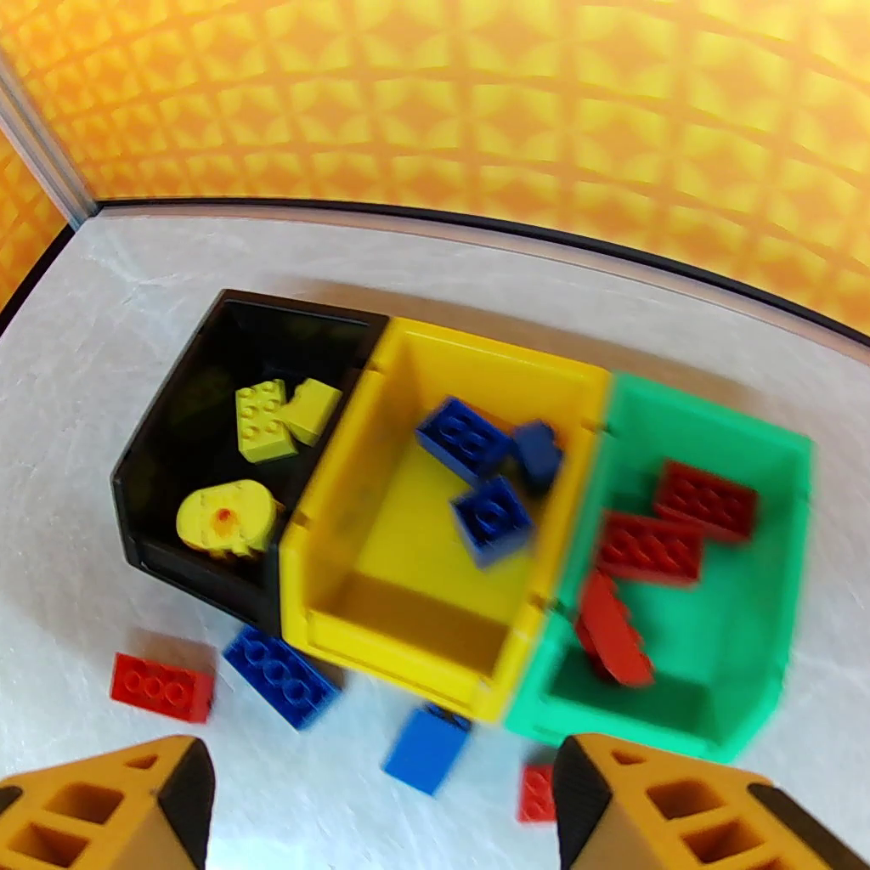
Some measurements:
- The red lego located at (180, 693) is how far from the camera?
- 30.7 cm.
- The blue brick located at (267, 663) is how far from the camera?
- 30.0 cm.
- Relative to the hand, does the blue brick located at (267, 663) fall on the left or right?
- Left.
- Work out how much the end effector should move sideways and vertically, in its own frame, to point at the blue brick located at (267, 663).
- 5.7 cm left, 15.0 cm down.
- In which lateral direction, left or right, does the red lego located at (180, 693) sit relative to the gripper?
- Left.
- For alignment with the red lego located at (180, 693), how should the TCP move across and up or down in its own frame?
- 11.3 cm left, 17.7 cm down.
